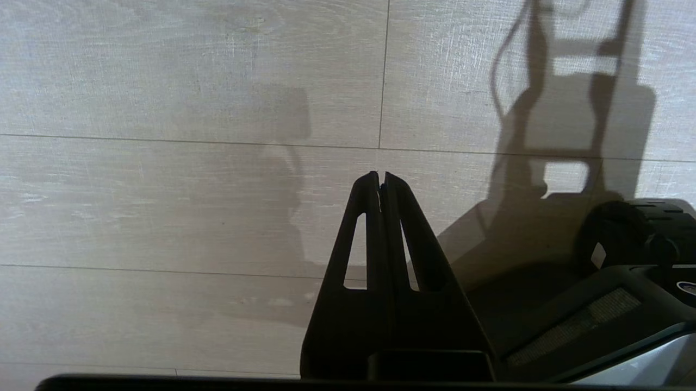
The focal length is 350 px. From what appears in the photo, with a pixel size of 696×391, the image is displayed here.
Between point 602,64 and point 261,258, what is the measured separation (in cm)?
49.0

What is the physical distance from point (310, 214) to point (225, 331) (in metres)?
0.254

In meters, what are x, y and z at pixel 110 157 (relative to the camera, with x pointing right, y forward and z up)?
(-0.309, 0.456, 0.054)

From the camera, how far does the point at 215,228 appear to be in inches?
19.36

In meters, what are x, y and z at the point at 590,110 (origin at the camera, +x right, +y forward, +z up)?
(0.287, 0.418, 0.106)

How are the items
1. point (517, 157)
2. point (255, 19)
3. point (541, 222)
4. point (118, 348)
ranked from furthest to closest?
point (118, 348) → point (541, 222) → point (517, 157) → point (255, 19)

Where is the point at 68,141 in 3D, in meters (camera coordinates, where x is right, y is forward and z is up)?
(-0.359, 0.449, 0.074)

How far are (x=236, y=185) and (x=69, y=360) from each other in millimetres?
457

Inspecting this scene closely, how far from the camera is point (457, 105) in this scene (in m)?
0.420

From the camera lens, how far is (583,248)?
0.473m

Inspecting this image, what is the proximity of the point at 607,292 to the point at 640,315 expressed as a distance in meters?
0.034

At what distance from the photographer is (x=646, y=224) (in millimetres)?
371

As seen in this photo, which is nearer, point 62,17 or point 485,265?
point 62,17

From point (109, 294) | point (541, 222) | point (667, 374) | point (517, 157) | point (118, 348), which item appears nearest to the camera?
point (667, 374)

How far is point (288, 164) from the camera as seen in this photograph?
45.3 cm

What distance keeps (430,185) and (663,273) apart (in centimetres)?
24.3

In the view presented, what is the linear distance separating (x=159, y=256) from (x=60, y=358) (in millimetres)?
295

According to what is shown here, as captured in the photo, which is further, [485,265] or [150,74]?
[485,265]

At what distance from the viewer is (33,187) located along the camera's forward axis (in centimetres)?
47.5

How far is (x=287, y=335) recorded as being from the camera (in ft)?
1.842

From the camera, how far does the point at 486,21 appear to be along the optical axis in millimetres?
385

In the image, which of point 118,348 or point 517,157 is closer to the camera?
point 517,157

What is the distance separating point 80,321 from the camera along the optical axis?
565 mm
